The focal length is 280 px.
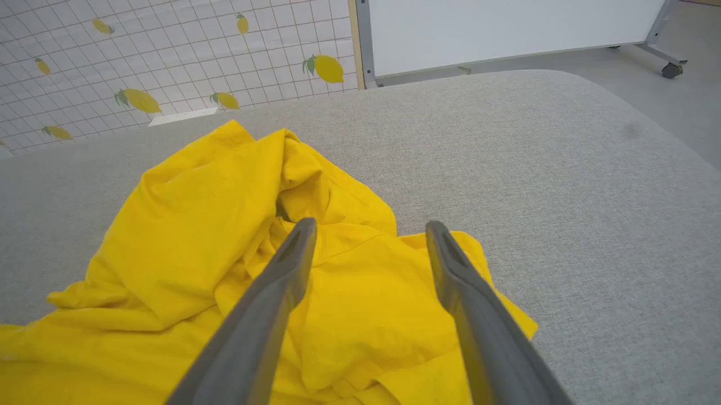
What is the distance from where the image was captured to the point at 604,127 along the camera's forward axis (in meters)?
0.307

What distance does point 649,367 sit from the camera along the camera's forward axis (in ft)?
0.526

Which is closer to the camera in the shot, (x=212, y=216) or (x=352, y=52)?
(x=212, y=216)

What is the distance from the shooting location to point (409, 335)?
0.530ft

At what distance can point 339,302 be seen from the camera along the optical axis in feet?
0.584

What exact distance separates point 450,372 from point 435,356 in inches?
0.44

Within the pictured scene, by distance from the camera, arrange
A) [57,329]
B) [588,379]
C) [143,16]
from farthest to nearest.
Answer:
[143,16] > [57,329] > [588,379]

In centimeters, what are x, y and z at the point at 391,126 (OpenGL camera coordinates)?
(3.6, 8.8, -32.4)

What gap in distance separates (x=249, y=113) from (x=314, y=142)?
14.2 cm

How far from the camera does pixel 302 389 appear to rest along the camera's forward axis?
160 millimetres

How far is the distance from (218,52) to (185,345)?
0.838 metres

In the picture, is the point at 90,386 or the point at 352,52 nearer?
the point at 90,386

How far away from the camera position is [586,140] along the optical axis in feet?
0.958

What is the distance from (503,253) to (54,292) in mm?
360

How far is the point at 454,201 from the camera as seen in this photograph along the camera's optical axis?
0.243m

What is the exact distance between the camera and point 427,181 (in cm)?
26.0

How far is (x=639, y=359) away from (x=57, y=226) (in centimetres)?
49.3

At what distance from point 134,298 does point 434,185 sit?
0.255 meters

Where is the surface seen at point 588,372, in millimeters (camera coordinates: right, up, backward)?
(139, -104, -162)

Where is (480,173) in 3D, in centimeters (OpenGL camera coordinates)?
(11.5, 2.7, -26.4)

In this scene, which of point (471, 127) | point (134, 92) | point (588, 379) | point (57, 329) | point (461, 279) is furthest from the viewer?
point (134, 92)

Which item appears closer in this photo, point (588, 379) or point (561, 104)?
point (588, 379)

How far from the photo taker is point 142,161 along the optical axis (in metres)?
0.323
